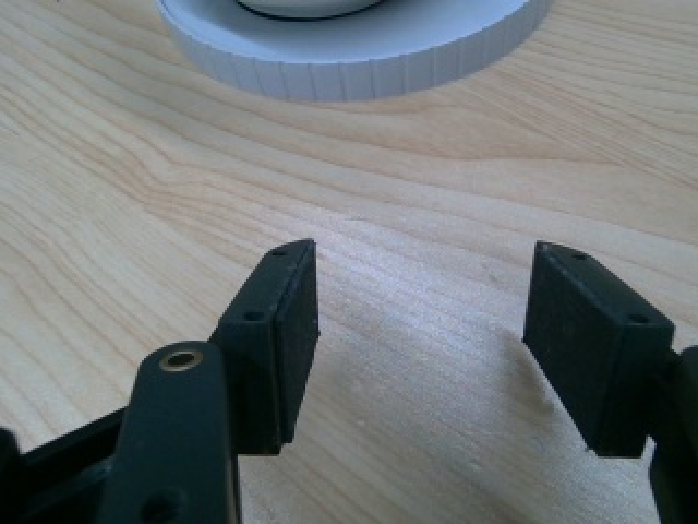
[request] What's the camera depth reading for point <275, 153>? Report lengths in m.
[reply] ~0.154 meters
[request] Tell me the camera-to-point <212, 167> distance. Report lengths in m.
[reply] ~0.154 meters
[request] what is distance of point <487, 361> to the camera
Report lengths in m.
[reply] ~0.110 meters
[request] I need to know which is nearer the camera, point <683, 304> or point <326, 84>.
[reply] Point <683, 304>
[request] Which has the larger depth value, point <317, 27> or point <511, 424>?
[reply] Point <317, 27>
